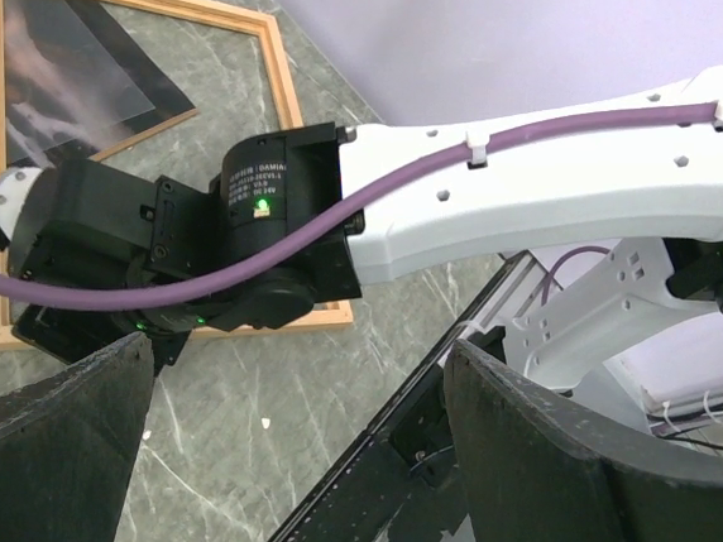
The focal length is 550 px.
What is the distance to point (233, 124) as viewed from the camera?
0.635 m

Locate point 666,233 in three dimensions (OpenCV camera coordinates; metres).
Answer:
(0.135, -0.017, 0.253)

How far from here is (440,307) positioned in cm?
67.6

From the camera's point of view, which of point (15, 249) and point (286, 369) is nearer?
point (15, 249)

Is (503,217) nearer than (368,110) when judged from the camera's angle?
Yes

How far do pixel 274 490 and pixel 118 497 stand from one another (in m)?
0.380

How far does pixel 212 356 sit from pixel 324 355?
0.118 meters

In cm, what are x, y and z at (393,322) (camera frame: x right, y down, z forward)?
(3.6, 5.9, 62.7)

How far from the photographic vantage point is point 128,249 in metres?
0.238

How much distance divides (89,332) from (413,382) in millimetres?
364

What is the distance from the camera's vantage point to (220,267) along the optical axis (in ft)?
0.798

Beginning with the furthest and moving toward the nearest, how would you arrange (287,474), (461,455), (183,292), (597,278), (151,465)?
(287,474) > (151,465) > (597,278) > (183,292) > (461,455)

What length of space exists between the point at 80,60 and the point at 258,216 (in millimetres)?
456

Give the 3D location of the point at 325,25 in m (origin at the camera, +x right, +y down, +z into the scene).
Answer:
(-0.054, -0.361, 0.807)

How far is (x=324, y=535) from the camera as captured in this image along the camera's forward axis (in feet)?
1.556

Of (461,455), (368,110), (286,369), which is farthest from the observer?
(368,110)

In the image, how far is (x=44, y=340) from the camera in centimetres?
32.9

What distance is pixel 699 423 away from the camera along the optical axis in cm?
73.7

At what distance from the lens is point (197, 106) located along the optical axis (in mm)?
619

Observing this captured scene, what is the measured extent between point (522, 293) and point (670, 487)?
2.415ft

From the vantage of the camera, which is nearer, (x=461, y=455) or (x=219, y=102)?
(x=461, y=455)

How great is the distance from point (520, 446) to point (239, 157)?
199 millimetres

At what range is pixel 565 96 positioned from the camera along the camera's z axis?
26.39 inches
